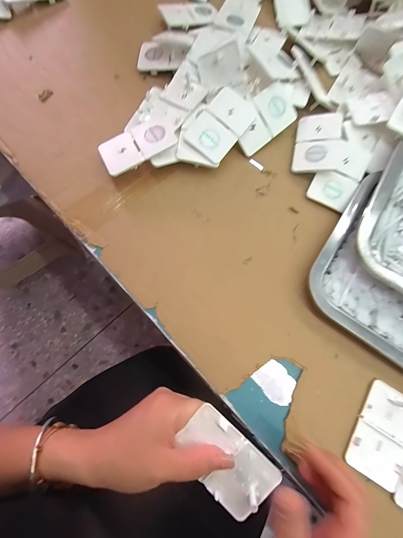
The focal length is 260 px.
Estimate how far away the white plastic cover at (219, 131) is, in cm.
31.1
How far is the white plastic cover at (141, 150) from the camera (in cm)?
30.1
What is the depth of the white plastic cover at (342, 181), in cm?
32.2
